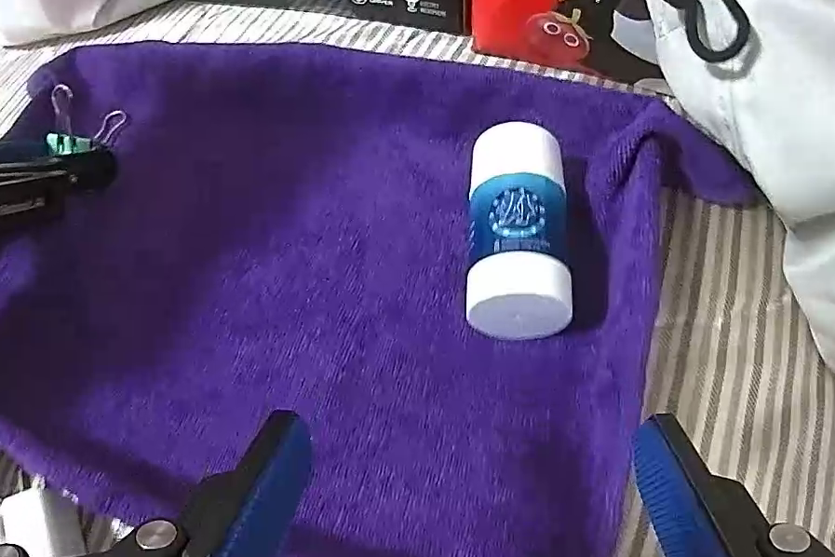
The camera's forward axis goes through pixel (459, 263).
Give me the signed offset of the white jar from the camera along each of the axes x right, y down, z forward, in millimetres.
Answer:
14, -5, 184
